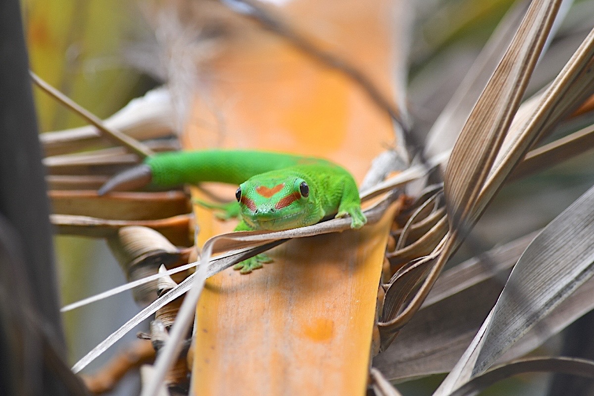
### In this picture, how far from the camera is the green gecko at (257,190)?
238 mm

